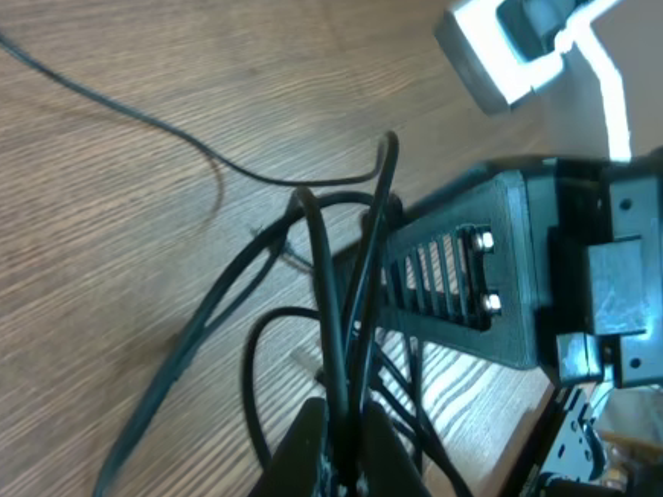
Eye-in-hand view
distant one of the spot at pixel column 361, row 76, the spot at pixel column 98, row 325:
The spot at pixel column 361, row 76.
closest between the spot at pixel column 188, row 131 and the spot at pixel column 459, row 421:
The spot at pixel column 188, row 131.
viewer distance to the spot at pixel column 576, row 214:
14.4 cm.
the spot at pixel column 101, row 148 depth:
26.8 cm.
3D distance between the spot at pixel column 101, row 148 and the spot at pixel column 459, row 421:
33.2 cm.
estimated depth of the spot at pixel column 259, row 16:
35.3 cm.
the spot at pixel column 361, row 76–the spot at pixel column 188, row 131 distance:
17.0 cm.
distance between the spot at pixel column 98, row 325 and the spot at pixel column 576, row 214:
22.3 cm.
